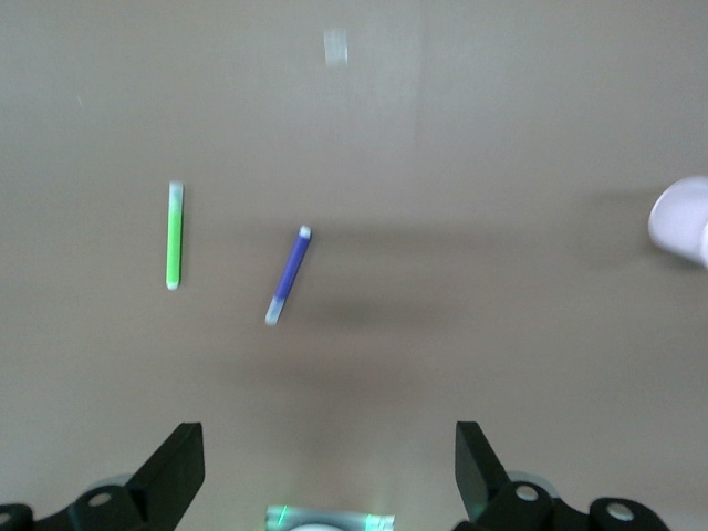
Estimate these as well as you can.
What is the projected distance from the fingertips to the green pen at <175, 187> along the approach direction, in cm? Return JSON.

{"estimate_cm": 36.1}

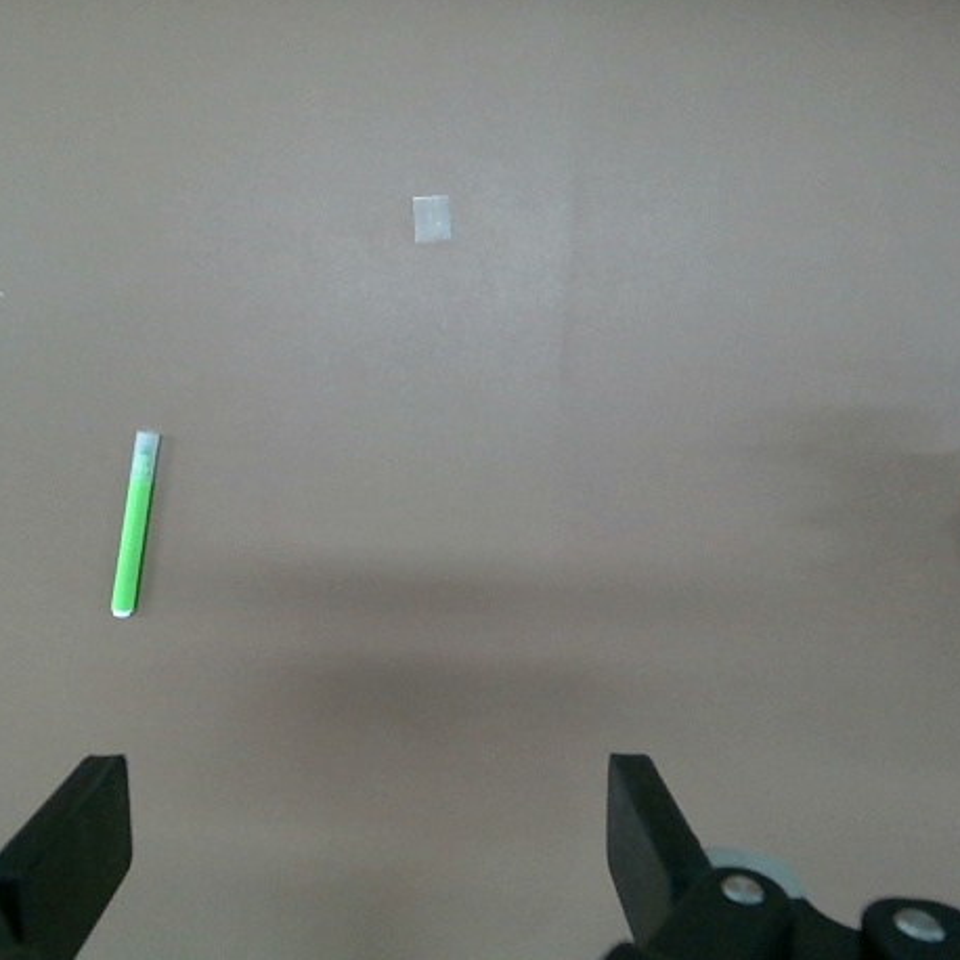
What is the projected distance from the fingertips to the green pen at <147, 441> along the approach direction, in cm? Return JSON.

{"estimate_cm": 40.1}

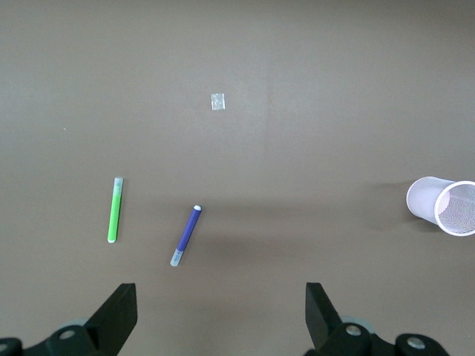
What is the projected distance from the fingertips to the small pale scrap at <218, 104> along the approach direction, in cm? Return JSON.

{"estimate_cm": 39.1}

